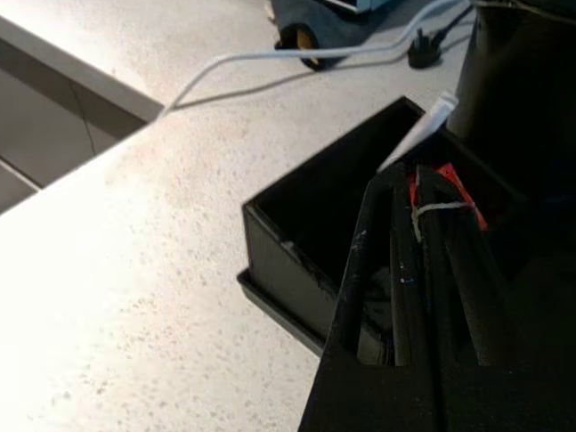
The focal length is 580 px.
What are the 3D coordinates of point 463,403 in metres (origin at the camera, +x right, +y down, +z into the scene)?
(0.023, 0.025, 0.074)

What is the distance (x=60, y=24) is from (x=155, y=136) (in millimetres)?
252

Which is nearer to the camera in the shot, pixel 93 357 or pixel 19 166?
pixel 93 357

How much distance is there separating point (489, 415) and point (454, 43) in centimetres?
62.8

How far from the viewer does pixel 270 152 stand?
20.71 inches

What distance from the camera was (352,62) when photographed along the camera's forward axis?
2.051 ft

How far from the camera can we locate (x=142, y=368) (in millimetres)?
384

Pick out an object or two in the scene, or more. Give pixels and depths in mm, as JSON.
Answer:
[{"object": "little tag", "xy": [422, 135], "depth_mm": 410}]

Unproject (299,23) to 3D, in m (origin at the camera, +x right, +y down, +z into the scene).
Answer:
(0.015, -0.202, 0.614)

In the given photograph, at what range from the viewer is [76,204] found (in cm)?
49.0

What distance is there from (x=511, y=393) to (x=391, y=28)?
64.6cm

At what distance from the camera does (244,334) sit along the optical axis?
398mm

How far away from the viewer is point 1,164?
1194 mm

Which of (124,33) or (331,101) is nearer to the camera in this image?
(331,101)

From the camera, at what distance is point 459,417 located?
0.072 metres

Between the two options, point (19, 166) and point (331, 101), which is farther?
point (19, 166)

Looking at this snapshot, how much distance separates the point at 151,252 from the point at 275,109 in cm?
19.9

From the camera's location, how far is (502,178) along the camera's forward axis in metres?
0.395
